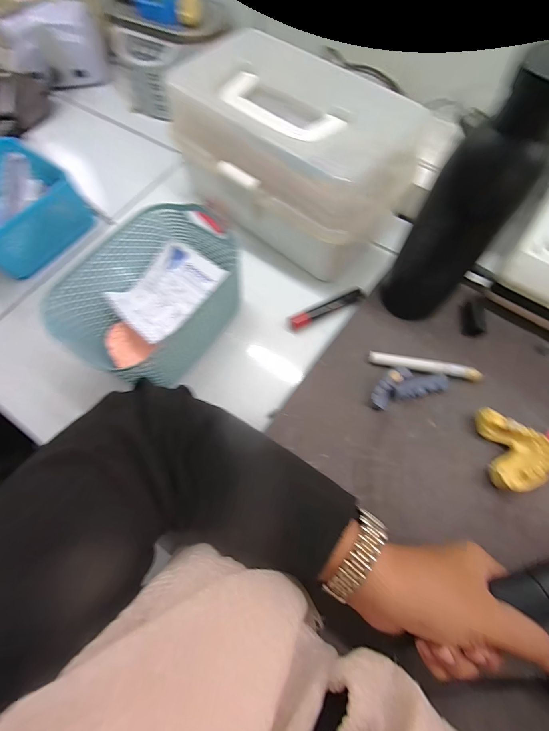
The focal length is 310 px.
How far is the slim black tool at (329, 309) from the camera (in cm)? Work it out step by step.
Edge pixels: (288, 326), (363, 292)
True size across the view ≈ 9.1 cm
Size in pixels = √((363 − 288)² + (326 − 292)²) = 82 px
Depth = focal length × true size / size in pixels = 310 × 9.1 / 82 = 34.4 cm
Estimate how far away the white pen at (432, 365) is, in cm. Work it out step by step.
Edge pixels: (367, 356), (482, 376)
True size across the view ≈ 11.7 cm
Size in pixels = √((482 − 367)² + (376 − 356)²) = 117 px
Depth = focal length × true size / size in pixels = 310 × 11.7 / 117 = 31.0 cm
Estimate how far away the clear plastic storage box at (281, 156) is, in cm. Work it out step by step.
Edge pixels: (175, 67), (389, 217)
True size across the view ≈ 28.7 cm
Size in pixels = √((389 − 175)² + (217 − 67)²) = 261 px
Depth = focal length × true size / size in pixels = 310 × 28.7 / 261 = 34.1 cm
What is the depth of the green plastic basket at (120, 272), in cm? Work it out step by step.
Edge pixels: (223, 229), (88, 364)
True size across the view ≈ 19.1 cm
Size in pixels = √((223 − 88)² + (364 − 229)²) = 191 px
Depth = focal length × true size / size in pixels = 310 × 19.1 / 191 = 31.0 cm
